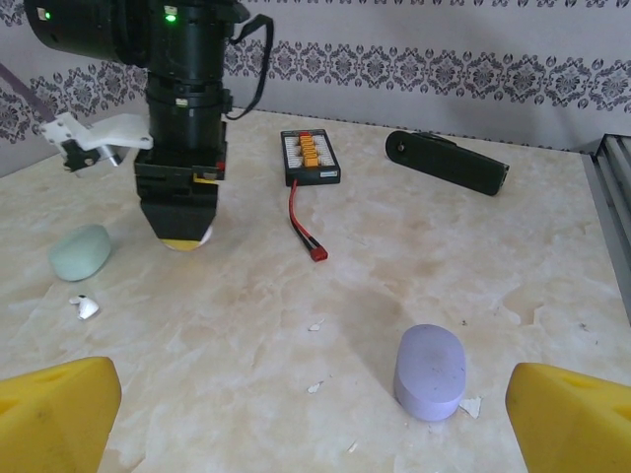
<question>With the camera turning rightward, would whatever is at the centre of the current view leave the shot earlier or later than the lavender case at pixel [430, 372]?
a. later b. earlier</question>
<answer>b.</answer>
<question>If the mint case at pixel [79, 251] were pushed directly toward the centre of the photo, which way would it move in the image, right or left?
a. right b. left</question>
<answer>a.</answer>
